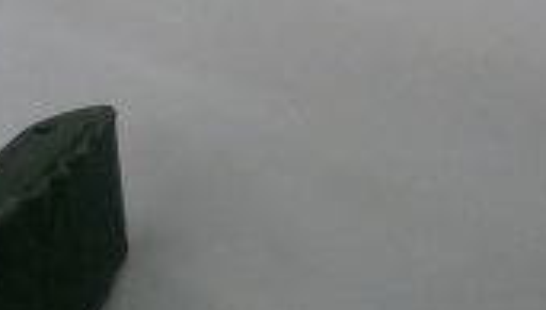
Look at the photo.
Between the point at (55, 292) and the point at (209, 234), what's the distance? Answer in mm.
approx. 35 millimetres
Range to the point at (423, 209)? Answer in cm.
approx. 10.8 centimetres
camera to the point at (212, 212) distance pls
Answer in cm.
approx. 11.0 centimetres
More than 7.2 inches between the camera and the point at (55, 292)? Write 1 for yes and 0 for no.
0
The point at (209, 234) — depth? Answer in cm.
approx. 10.8 centimetres
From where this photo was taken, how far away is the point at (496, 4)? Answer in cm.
approx. 12.6 centimetres
